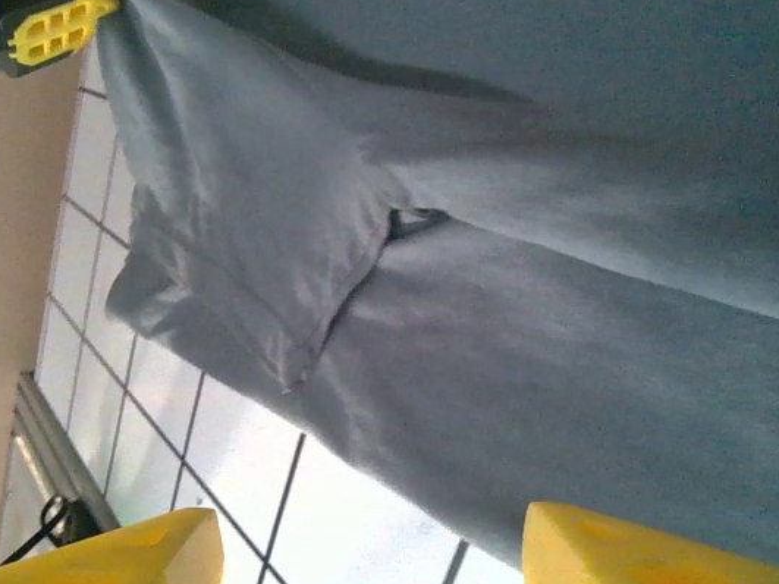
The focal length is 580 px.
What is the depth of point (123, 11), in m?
0.31
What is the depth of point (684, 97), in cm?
16.5
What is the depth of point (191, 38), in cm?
28.8
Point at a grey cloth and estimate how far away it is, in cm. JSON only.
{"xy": [602, 341], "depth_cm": 18.0}
